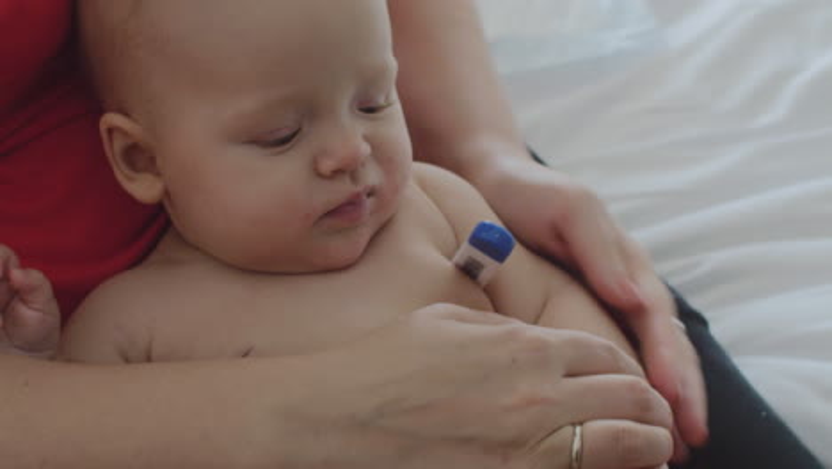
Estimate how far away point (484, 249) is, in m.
0.866
